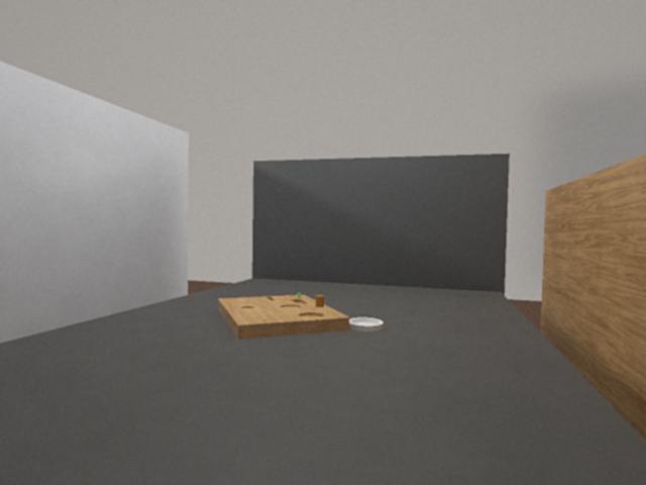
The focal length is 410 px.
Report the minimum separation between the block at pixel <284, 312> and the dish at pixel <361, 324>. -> 0.6 cm
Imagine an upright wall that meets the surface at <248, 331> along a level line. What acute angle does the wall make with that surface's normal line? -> 90 degrees
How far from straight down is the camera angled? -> 88 degrees
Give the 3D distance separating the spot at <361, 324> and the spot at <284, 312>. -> 12.4 cm
